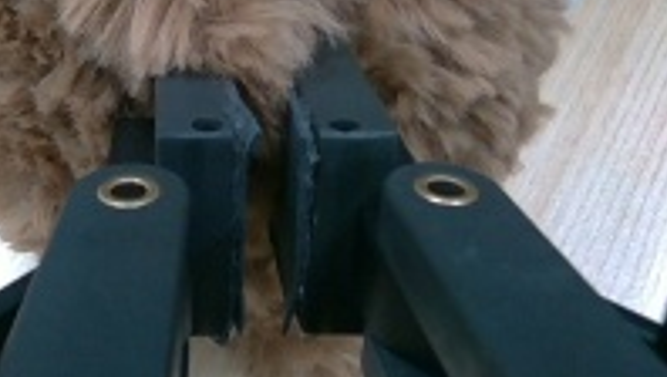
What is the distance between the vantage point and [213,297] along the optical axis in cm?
8.8

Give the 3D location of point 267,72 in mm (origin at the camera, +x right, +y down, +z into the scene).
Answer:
(-9, -15, 95)

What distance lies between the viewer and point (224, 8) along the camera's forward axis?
9.5 cm

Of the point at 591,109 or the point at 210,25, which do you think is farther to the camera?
the point at 591,109

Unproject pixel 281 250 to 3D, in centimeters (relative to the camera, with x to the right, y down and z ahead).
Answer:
(-0.7, 0.8, 9.9)

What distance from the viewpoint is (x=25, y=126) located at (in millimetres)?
104

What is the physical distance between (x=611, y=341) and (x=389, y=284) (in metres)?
0.025

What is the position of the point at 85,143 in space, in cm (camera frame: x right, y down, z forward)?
(-3.6, -0.6, 10.2)

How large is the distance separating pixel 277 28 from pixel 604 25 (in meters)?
0.145

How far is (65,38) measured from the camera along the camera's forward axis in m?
0.097

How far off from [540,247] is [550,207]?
0.119 meters

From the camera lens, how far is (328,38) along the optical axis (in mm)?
102

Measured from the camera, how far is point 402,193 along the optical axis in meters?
0.079

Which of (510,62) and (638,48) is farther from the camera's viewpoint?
(638,48)

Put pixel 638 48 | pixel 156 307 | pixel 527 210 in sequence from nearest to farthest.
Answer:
pixel 156 307
pixel 527 210
pixel 638 48

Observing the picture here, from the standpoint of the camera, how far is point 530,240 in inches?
2.92

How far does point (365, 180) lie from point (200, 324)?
26 mm

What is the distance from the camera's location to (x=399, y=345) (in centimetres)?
8.3

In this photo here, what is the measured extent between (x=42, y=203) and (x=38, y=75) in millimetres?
26

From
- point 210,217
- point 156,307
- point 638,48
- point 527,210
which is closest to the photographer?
point 156,307

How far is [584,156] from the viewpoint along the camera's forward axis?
0.638ft

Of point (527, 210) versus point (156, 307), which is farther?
point (527, 210)
